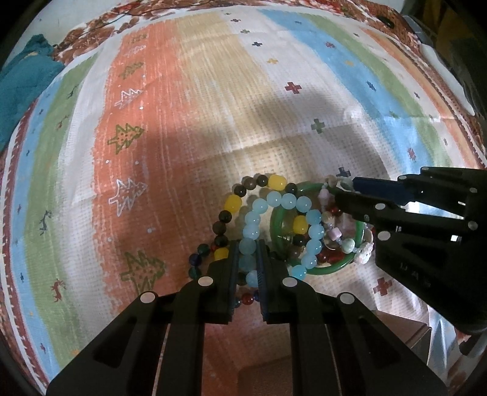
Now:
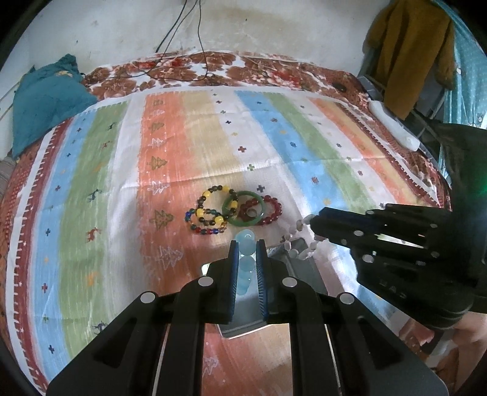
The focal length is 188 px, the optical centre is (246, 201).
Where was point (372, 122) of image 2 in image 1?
[428, 69]
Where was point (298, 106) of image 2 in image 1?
[350, 33]
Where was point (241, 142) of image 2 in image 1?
[289, 74]
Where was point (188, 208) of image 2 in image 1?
[195, 244]
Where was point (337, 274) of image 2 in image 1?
[427, 324]
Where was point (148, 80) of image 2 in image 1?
[129, 20]
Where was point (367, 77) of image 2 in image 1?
[412, 18]
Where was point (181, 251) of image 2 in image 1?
hidden
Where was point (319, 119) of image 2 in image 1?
[381, 53]
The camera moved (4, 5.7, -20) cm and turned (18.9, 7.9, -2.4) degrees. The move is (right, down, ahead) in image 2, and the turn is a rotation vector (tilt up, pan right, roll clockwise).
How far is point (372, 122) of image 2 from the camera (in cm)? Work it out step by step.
Same point in image 1: (428, 69)
Lens distortion: too large to triangulate
Depth by eye ≈ 78.4 cm
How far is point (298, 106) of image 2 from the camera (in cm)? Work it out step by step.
Same point in image 1: (350, 33)
Lens distortion: too large to triangulate
Depth by eye ≈ 63.1 cm
